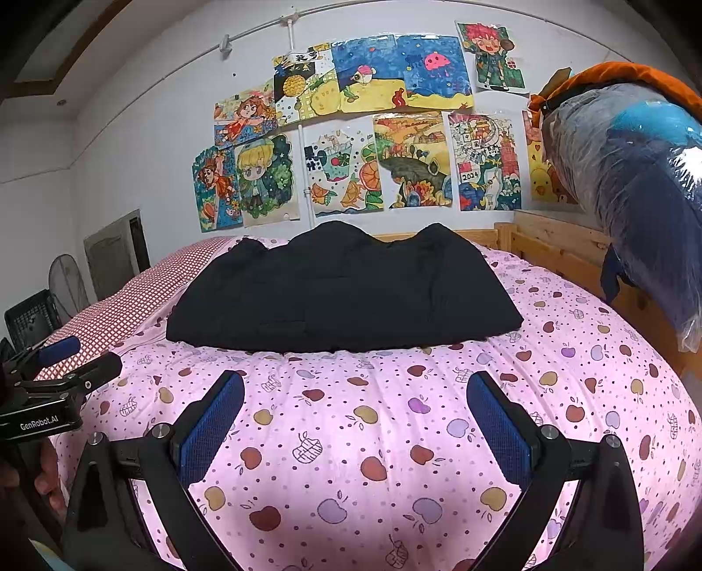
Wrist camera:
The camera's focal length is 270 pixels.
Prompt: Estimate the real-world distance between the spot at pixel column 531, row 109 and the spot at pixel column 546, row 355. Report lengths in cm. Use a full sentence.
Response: The straight-line distance between the spot at pixel column 531, row 109 and the spot at pixel column 546, row 355 is 67.1 cm.

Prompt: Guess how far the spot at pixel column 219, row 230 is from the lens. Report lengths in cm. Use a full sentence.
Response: The distance between the camera and the spot at pixel column 219, row 230 comes out to 107.8 cm.

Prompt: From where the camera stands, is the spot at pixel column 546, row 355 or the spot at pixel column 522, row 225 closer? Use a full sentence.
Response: Checking the spot at pixel column 546, row 355 against the spot at pixel column 522, row 225, the one with less depth is the spot at pixel column 546, row 355.

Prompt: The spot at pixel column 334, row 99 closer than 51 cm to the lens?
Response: No

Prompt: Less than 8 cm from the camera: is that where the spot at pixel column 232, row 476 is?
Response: No

